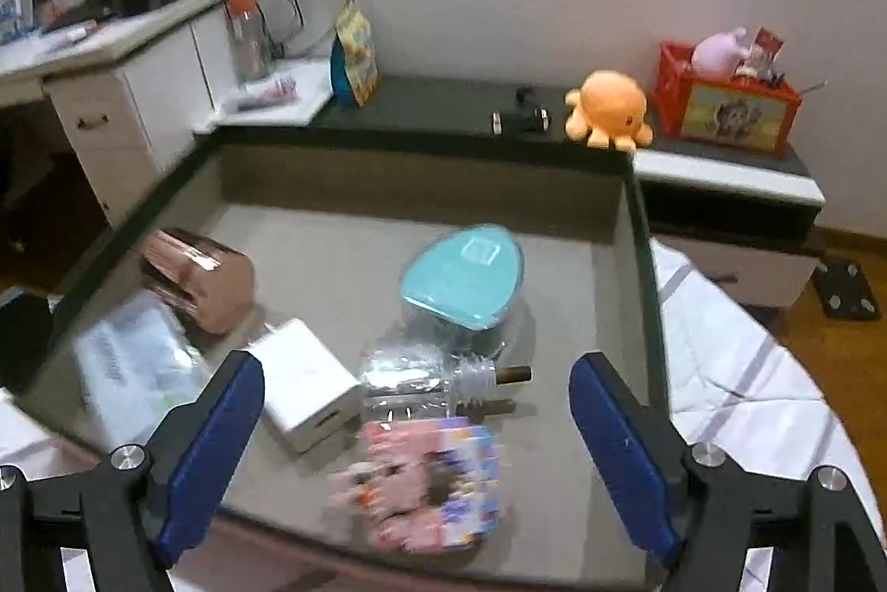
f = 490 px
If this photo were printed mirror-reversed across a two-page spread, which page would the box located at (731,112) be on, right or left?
left
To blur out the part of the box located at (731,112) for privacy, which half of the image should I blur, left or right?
right
